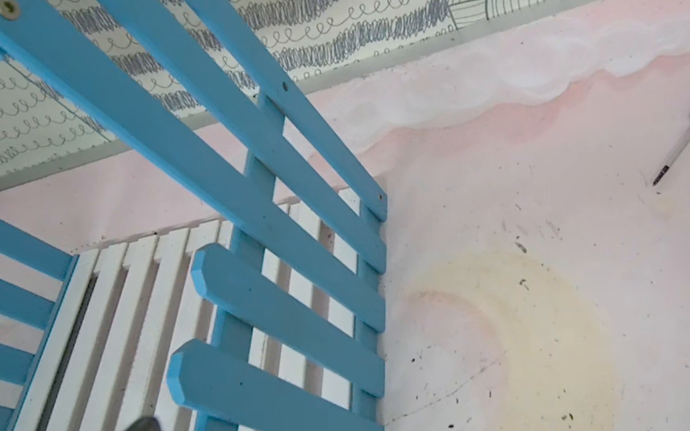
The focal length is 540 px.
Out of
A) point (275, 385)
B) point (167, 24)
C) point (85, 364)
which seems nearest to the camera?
point (167, 24)

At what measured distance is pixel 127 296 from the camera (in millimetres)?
464

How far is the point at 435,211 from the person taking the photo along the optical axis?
1.284 ft

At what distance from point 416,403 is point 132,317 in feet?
0.767

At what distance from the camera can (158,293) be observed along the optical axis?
45.0 cm

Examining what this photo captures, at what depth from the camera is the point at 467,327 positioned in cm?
34.4

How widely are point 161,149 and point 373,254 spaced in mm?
189

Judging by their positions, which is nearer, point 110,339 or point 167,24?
point 167,24

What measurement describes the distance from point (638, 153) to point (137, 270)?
0.391 m

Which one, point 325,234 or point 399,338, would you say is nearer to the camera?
point 399,338

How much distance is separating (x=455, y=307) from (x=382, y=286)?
0.184 feet

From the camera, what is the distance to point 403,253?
390 millimetres

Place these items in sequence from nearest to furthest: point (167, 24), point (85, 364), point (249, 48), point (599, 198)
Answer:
point (167, 24), point (249, 48), point (599, 198), point (85, 364)

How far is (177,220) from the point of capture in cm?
51.3

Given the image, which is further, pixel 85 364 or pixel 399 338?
pixel 85 364

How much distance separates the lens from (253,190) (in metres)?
0.264

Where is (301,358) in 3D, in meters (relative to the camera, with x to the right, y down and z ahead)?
(-0.024, 0.082, 0.367)

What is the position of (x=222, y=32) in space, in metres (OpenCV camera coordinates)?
(-0.058, -0.085, 0.268)

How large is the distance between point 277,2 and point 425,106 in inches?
6.24

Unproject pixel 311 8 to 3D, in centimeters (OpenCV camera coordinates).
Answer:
(-2.8, -17.3, 47.5)

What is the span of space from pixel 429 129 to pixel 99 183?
0.355 metres

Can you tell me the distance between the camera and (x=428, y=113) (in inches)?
17.10

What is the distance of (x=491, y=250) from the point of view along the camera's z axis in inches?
14.10
